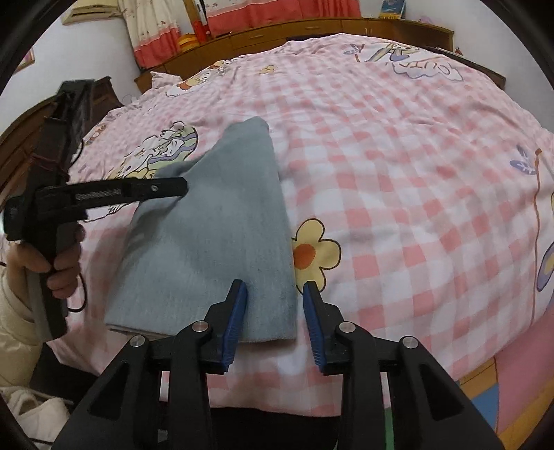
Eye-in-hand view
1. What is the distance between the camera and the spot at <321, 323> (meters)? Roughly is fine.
0.08
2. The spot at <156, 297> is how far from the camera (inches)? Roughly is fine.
5
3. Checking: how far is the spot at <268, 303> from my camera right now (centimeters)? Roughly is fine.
12
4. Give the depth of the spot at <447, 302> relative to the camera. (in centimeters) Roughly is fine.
11
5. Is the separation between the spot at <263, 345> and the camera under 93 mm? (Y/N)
N.
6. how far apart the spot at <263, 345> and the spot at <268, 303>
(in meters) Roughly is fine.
0.03
